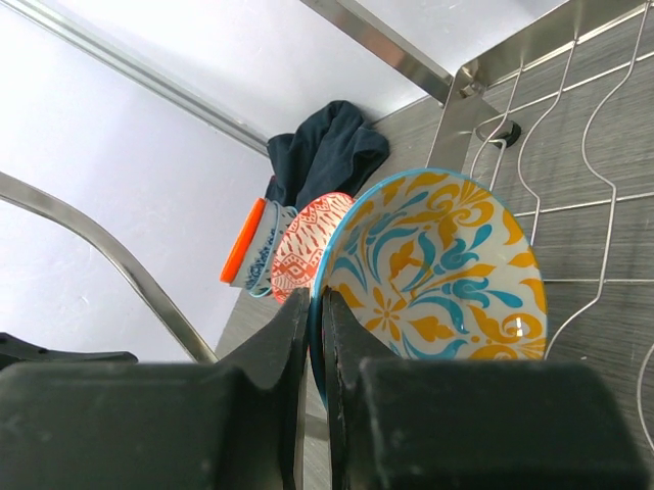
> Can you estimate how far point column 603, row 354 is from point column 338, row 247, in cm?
15.7
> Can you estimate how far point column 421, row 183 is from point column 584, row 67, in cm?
23.1
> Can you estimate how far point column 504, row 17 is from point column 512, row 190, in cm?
19.1
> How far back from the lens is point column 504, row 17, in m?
0.376
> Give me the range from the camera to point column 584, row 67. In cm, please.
29.5
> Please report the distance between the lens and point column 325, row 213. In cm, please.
40.7
